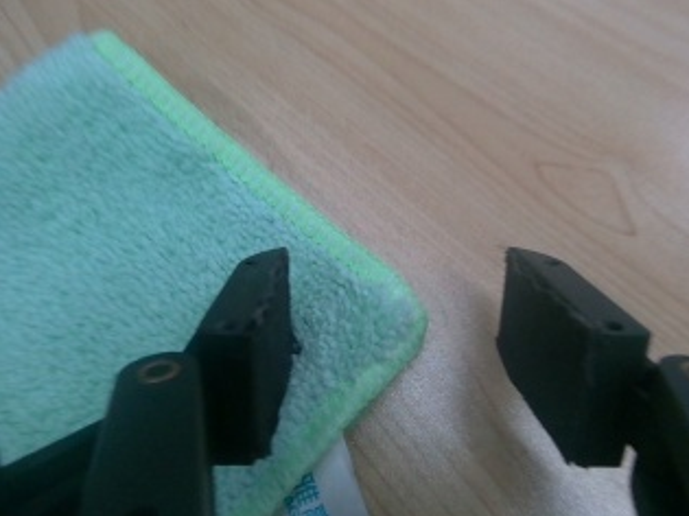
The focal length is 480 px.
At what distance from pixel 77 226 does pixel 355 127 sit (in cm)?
7.6

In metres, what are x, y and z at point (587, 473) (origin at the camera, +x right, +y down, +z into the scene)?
(0.053, 0.047, 0.101)

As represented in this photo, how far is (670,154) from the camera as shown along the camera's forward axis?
132 millimetres

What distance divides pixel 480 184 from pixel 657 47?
0.260 ft

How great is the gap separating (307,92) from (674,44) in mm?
117

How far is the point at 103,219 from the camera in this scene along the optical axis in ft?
0.35

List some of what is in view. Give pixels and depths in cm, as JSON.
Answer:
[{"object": "white tag", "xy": [335, 488], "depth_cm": 9.9}]

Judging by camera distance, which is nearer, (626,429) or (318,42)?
(626,429)

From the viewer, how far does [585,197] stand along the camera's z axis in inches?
5.00

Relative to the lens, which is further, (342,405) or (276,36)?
(276,36)

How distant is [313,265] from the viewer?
0.328 feet

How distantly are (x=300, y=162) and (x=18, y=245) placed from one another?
70 mm

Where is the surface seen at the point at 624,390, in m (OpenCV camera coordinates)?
(0.041, 0.019, 0.068)

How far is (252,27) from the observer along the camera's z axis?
15.4cm

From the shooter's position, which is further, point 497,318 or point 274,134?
point 274,134

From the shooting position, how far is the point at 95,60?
0.448ft

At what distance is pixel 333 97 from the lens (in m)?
0.14

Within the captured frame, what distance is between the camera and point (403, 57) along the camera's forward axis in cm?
14.8
